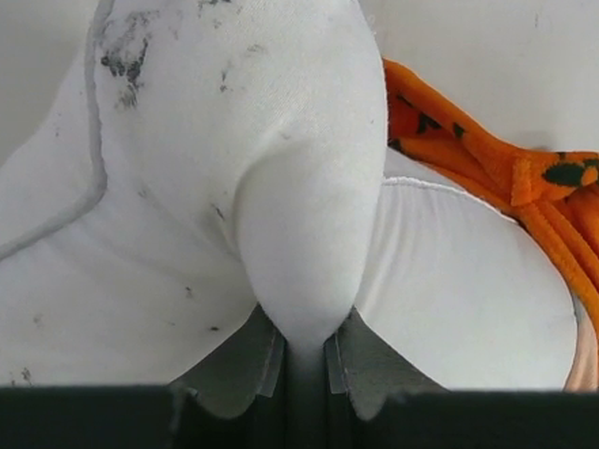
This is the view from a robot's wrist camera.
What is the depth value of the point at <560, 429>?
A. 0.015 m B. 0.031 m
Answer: B.
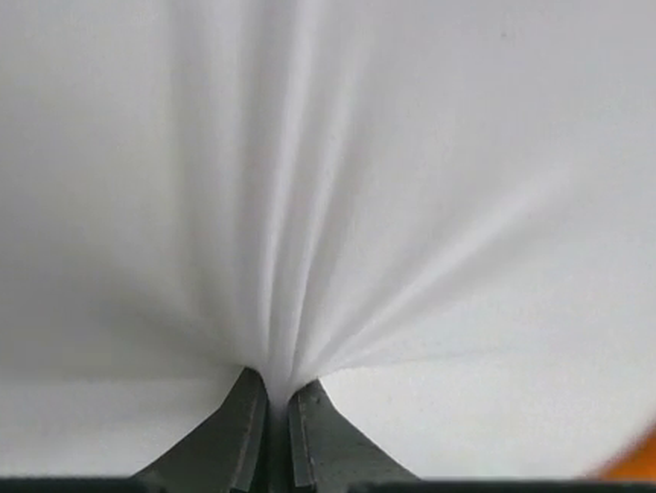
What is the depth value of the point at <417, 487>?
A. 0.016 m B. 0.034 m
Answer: B.
